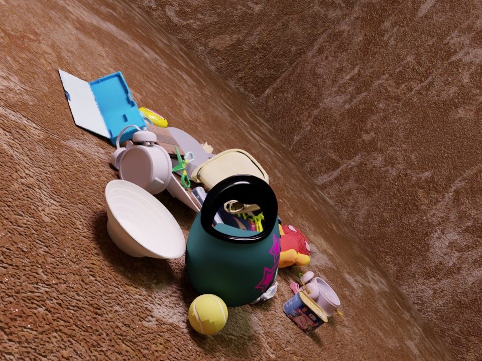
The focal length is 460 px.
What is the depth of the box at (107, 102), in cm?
110.6
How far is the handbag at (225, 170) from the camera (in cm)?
122.3
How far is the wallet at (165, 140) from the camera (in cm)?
117.9
